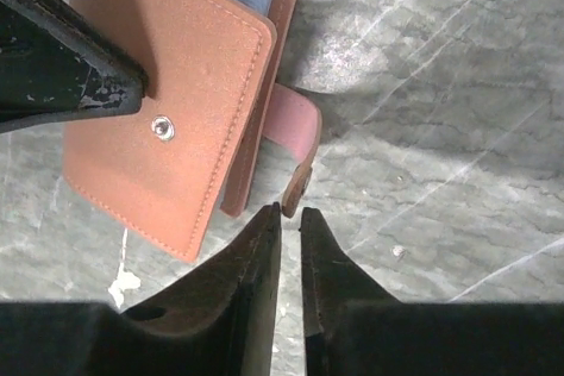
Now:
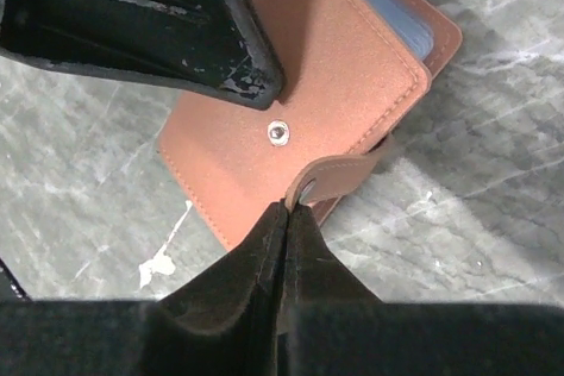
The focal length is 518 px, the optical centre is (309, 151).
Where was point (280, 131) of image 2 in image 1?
[163, 126]
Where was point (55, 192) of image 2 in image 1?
[1, 251]
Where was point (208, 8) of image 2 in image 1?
[26, 38]
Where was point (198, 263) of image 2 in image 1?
[158, 268]
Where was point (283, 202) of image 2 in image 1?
moved
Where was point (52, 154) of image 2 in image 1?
out of view
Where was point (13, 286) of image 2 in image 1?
hidden
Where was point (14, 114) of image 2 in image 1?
out of view
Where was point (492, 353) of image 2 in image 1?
on the gripper
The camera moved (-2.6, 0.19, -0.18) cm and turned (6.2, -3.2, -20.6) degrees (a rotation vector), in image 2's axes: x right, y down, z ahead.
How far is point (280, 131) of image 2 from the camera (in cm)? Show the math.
In image 1: (163, 126)
Lens distortion: small
With the camera's turn undone = (163, 126) rotated by (-6.2, 3.2, 20.6) degrees = (202, 137)
Parallax in x = 202 - 280 = -78 px
Pixels from centre = 202 - 309 = -107 px
Depth = (focal length * move right - pixels from centre * move ahead) / parallax = (518 * (-2.6) - (-107) * (-0.18)) / (-78) = (-1346.8 - 19.26) / (-78) = -1366.06 / (-78) = 17.5 cm
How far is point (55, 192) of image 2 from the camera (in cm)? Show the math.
In image 1: (1, 251)
Lens distortion: small
With the camera's turn undone = (1, 251) rotated by (-6.2, 3.2, 20.6) degrees = (9, 196)
Parallax in x = 9 - 55 = -46 px
Pixels from centre = 9 - 309 = -300 px
Depth = (focal length * move right - pixels from centre * move ahead) / parallax = (518 * (-2.6) - (-300) * (-0.18)) / (-46) = (-1346.8 - 54) / (-46) = -1400.8 / (-46) = 30.5 cm
